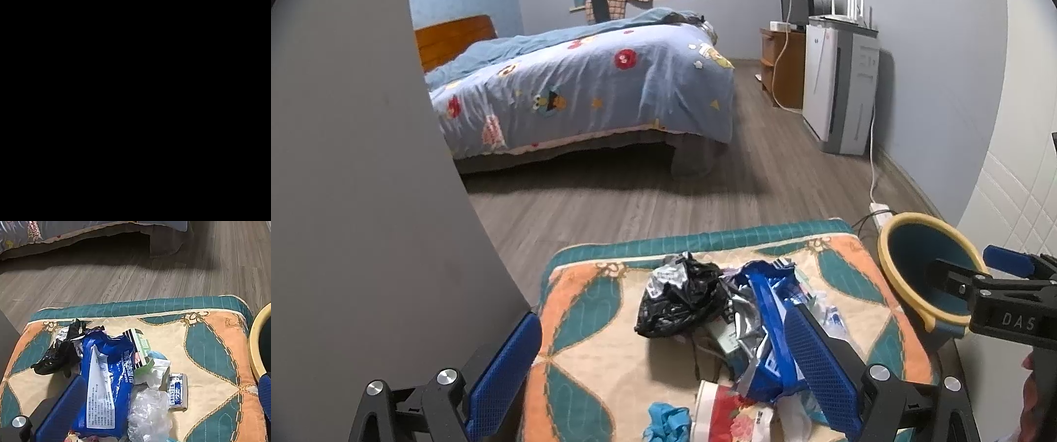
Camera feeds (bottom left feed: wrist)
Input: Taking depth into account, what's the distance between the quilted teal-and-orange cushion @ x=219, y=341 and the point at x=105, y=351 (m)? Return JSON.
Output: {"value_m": 0.193}
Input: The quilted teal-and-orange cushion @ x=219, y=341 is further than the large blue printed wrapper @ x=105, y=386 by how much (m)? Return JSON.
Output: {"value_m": 0.075}
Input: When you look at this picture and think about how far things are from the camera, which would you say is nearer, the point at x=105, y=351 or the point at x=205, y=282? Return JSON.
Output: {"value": "point at x=105, y=351"}
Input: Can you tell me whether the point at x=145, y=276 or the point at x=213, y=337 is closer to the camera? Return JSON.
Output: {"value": "point at x=213, y=337"}
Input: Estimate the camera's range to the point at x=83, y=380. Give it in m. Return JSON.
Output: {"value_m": 0.114}
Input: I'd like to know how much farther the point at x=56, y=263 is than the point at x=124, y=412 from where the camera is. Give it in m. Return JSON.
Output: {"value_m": 0.995}
